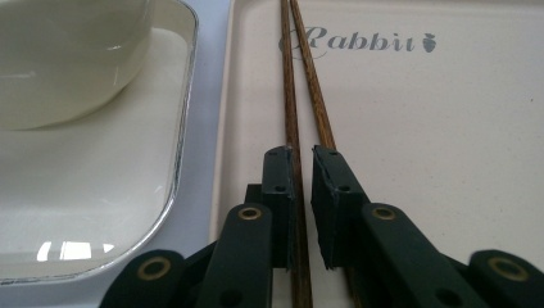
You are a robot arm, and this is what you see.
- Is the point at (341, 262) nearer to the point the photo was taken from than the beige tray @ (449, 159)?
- yes
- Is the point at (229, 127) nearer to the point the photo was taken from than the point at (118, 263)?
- no
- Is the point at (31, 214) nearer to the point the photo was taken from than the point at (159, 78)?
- yes
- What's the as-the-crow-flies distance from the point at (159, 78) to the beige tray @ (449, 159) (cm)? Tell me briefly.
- About 14.4 centimeters apart.
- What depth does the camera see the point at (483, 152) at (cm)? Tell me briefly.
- 11.3 centimeters or so.
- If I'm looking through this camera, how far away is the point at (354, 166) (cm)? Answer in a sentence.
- It's roughly 10.9 centimeters from the lens.
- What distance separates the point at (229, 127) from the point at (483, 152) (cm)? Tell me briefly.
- approx 10.5 centimeters
